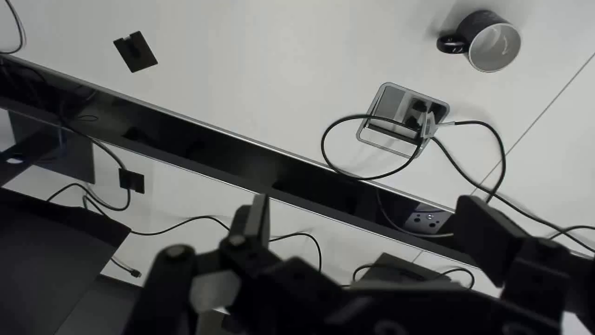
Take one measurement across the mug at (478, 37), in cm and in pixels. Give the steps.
Actual size ≈ 11.9 cm
Edge pixels: (457, 26), (516, 56)
Size in pixels = √((516 − 457)² + (56 − 26)²) = 66 px
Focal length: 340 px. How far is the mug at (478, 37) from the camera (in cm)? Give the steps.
Depth = focal length × actual size ÷ size in pixels = 340 × 11.9 ÷ 66 = 61.3 cm
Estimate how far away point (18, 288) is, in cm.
66.7
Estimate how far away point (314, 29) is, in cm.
69.4
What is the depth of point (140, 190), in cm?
96.5
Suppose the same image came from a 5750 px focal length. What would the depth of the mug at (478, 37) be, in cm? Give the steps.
Depth = focal length × actual size ÷ size in pixels = 5750 × 11.9 ÷ 66 = 1036.7 cm
